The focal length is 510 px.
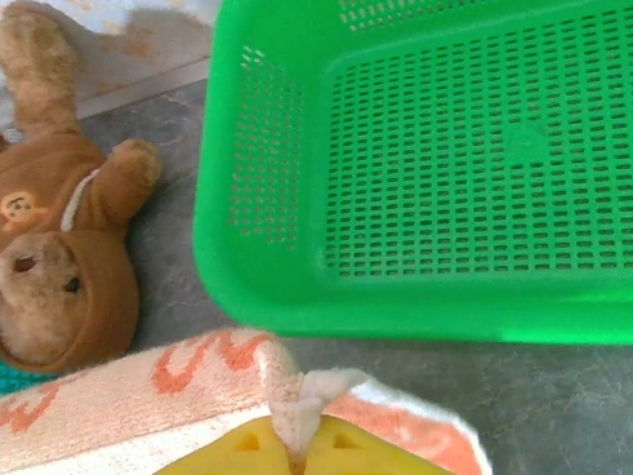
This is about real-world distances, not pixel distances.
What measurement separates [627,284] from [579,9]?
0.600 feet

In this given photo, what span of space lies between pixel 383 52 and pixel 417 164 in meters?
0.098

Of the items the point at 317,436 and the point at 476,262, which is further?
the point at 476,262

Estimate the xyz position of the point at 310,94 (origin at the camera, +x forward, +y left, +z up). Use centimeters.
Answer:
(39.1, 0.5, 10.9)

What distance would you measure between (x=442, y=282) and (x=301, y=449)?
269 millimetres

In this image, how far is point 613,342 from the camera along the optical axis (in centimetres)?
20.3

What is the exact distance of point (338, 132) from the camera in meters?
0.389

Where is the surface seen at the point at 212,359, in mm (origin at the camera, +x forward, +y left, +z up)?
(118, 25, -29)

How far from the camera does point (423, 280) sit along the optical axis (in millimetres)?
337

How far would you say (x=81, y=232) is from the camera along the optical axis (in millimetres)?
392

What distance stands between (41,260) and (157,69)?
24.4 cm

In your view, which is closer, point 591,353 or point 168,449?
point 168,449

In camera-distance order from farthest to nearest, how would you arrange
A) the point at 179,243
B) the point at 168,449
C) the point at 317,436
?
the point at 179,243 → the point at 168,449 → the point at 317,436

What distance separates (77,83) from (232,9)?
26.6 cm

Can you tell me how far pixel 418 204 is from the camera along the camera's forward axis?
349mm

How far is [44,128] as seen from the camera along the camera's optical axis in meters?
0.430

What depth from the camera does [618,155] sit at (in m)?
0.310

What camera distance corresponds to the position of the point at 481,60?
35.7 centimetres

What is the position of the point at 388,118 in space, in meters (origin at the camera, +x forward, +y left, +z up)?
(0.375, -0.053, 0.087)

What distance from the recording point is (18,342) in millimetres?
362

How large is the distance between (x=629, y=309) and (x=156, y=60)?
0.455 metres

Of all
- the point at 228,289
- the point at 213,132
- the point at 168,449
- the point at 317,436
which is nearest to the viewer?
the point at 317,436

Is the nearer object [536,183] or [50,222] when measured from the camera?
[536,183]
